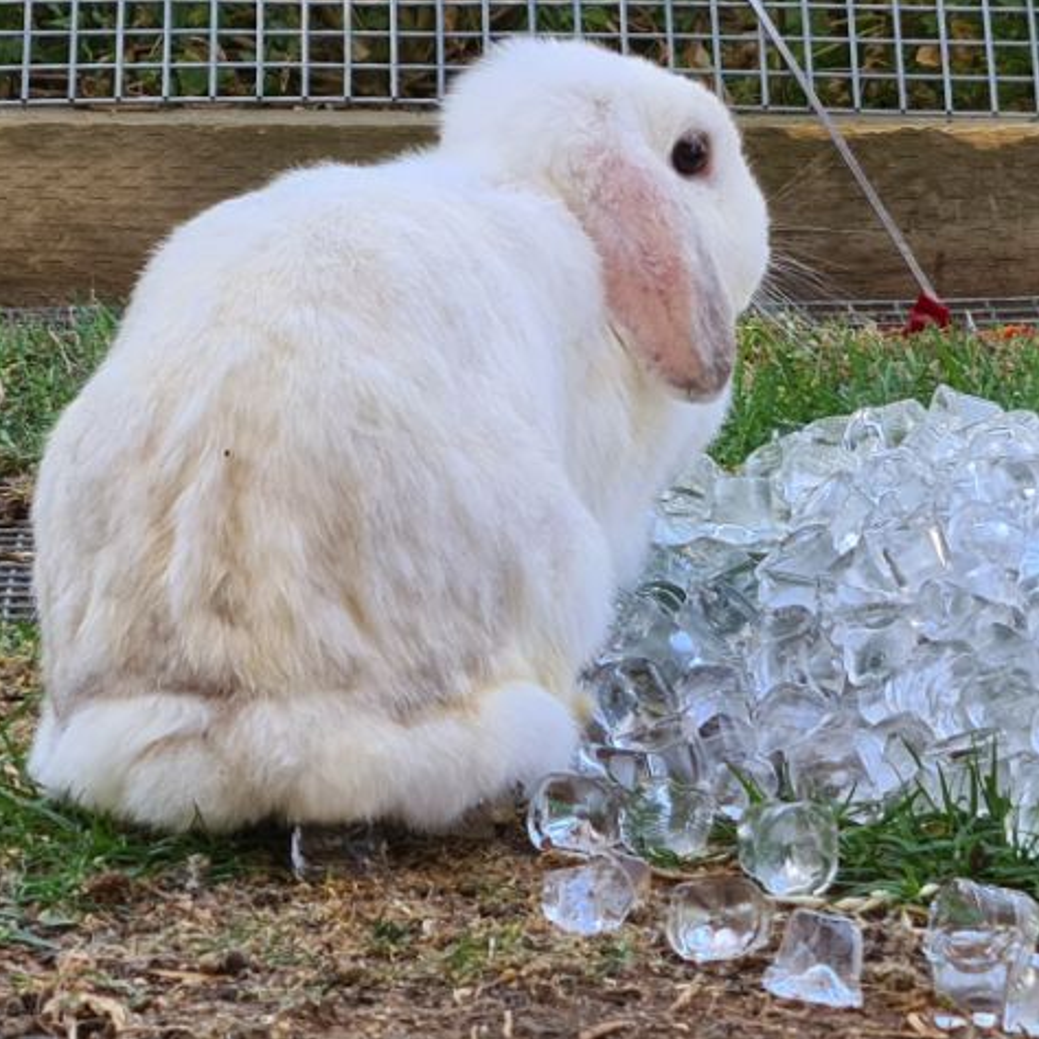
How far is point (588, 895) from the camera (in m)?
2.676
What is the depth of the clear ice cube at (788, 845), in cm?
274.2
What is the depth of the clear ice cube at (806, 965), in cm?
253.3
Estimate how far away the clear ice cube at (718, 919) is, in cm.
262.1
